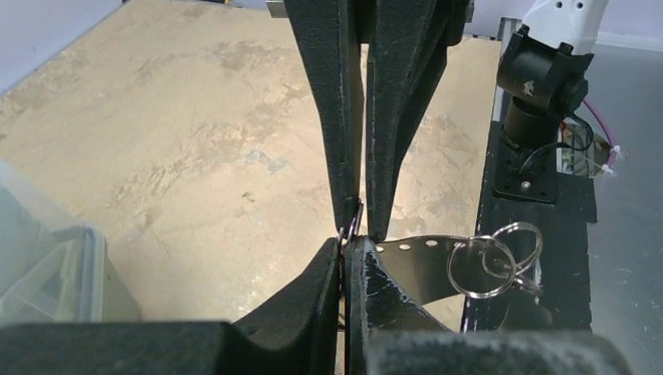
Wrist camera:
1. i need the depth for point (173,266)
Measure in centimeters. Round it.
46 cm
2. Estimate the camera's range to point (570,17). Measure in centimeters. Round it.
38 cm
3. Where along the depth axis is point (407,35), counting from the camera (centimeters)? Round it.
11 cm
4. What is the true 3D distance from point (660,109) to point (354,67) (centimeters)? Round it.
61 cm
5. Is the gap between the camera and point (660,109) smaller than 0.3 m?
No
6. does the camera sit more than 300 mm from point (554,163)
Yes
